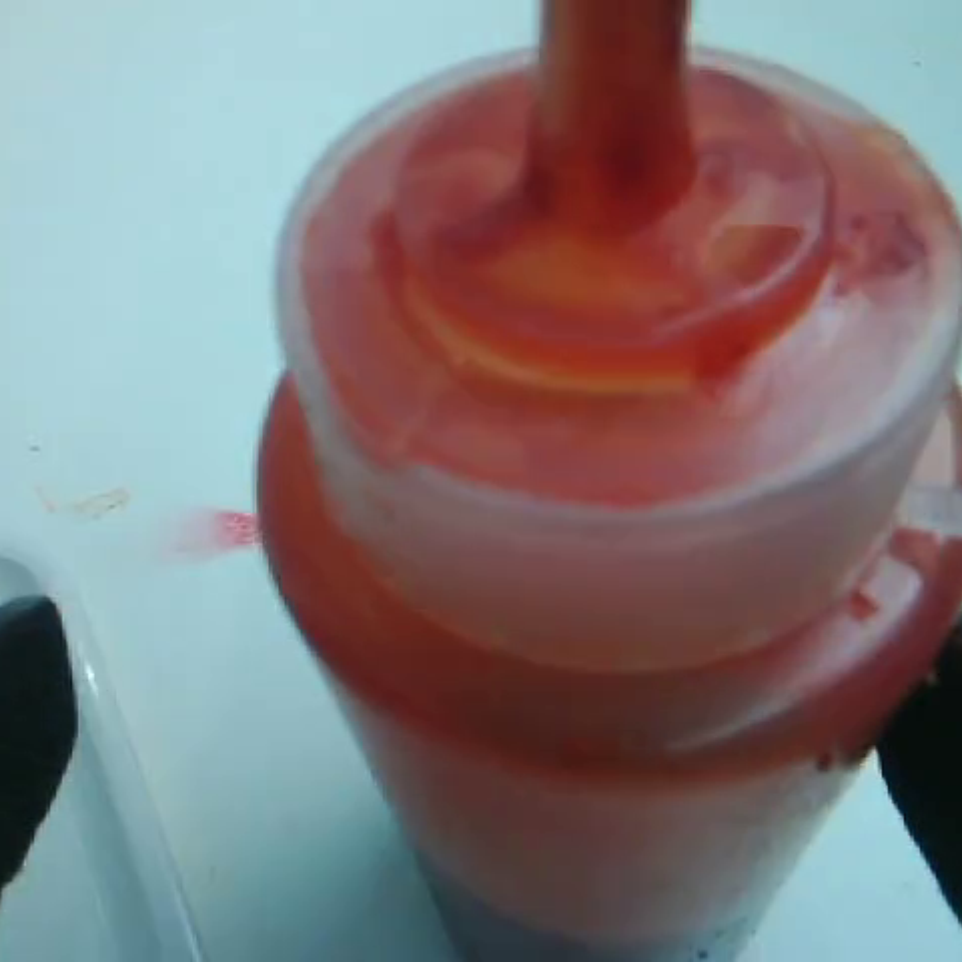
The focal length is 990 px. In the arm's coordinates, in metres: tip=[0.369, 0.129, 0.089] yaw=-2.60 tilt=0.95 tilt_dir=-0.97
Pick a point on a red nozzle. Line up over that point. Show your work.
Red nozzle: at (614, 103)
Spot straight below the gripper: (471, 719)
Gap right in the picture ≈ 0.014 m
Gap up in the picture ≈ 0.019 m
Picture right, in the arm's axes = (cos(yaw), sin(yaw)) = (cos(-2.60), sin(-2.60)) = (-0.857, -0.516)
Picture up, in the arm's axes = (-sin(yaw), cos(yaw)) = (0.516, -0.857)
Move = gap right × picture right + gap up × picture up = 0.014 × (-0.857, -0.516) + 0.019 × (0.516, -0.857) = (-0.002, -0.024) m
New position = tip + move = (0.369, 0.129) + (-0.002, -0.024) = (0.367, 0.105) m
Distance to move = √((-0.002)² + (-0.024)²) = 0.024 m
Lined up to begin with (within 0.02 m)? 0.024 ≥ 0.02, so no
